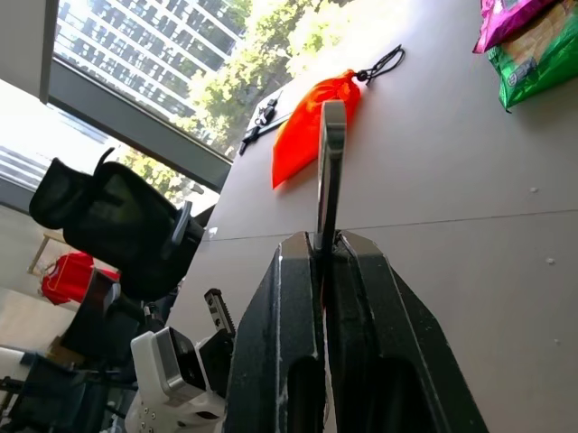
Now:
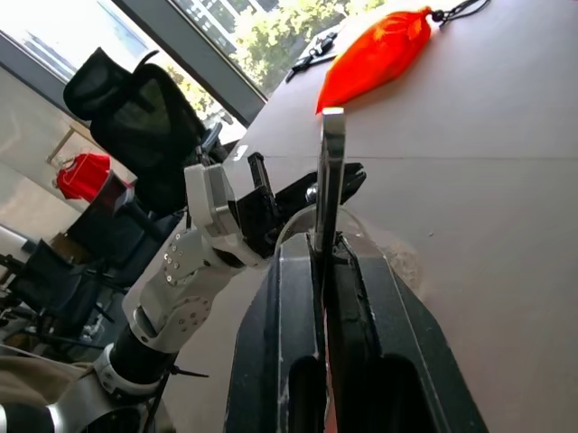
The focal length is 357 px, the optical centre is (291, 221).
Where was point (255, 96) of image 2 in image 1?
[219, 160]
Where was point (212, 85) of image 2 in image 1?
[174, 161]
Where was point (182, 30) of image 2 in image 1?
[133, 120]
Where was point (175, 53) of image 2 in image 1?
[133, 141]
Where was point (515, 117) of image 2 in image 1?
[453, 180]
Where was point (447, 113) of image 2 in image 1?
[391, 178]
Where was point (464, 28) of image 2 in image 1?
[388, 84]
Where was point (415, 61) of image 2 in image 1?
[352, 123]
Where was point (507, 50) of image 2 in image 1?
[430, 107]
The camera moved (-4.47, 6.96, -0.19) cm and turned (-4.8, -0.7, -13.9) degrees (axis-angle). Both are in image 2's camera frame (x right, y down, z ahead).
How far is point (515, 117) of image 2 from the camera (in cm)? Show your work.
Match in image 1: (453, 180)
Lens distortion: small
Corrected for the turn = (453, 180) rotated by (4.8, 0.7, 13.9) degrees = (468, 191)
Disparity in y = 191 - 117 = 74 px
Pixels from centre = 191 - 221 = -30 px
Depth = (focal length * move down - pixels from centre * move ahead) / disparity = (357 * 6.96 - (-30) * (-0.19)) / 74 = (2484.72 - 5.7) / 74 = 2479.02 / 74 = 33.5 cm
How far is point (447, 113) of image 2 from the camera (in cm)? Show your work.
Match in image 1: (391, 178)
Lens distortion: small
Corrected for the turn = (391, 178) rotated by (4.8, 0.7, 13.9) degrees = (408, 174)
Disparity in y = 174 - 113 = 61 px
Pixels from centre = 174 - 221 = -47 px
Depth = (focal length * move down - pixels from centre * move ahead) / disparity = (357 * 6.96 - (-47) * (-0.19)) / 61 = (2484.72 - 8.93) / 61 = 2475.79 / 61 = 40.6 cm
